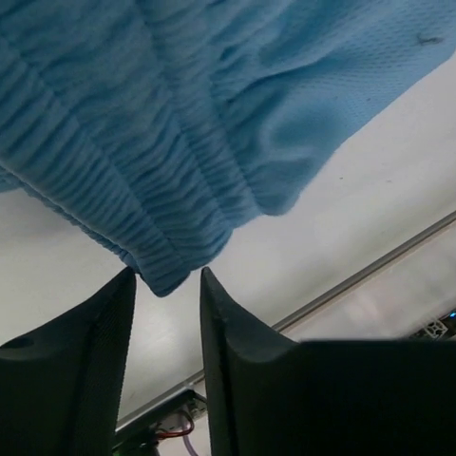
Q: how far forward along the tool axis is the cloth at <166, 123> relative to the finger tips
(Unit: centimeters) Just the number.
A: 1.4
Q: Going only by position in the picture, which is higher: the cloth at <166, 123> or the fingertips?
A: the cloth at <166, 123>
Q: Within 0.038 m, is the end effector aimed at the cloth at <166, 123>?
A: no
